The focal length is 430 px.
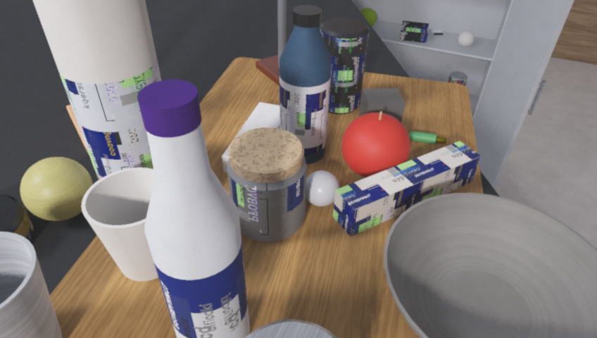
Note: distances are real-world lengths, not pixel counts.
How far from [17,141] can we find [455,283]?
56.2cm

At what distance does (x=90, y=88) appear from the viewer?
383 millimetres

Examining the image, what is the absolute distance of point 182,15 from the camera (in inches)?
36.45

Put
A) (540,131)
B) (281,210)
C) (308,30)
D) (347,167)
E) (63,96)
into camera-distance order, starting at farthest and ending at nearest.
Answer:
1. (540,131)
2. (63,96)
3. (347,167)
4. (308,30)
5. (281,210)

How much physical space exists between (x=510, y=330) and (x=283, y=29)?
507 mm

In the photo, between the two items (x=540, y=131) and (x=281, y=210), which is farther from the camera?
(x=540, y=131)

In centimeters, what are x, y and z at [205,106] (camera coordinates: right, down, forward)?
(-13.9, -9.3, 64.6)

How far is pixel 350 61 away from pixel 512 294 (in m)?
0.341

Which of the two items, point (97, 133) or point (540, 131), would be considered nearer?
point (97, 133)

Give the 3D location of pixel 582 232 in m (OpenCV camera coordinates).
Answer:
(1.010, 0.224, 1.542)

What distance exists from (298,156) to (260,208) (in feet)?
0.200

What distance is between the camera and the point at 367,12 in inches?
64.50

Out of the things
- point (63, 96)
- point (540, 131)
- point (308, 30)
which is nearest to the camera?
point (308, 30)

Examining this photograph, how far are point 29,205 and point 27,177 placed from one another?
0.029 meters

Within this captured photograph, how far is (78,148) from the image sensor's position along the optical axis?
563mm

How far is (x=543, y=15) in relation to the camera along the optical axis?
120.3cm

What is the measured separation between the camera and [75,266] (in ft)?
1.374

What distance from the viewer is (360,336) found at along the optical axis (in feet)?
1.210

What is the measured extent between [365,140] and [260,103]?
0.186 m

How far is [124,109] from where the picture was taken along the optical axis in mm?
403

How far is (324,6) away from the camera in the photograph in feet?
3.224

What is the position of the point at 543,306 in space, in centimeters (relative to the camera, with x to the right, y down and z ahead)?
(22.0, 12.3, 38.9)
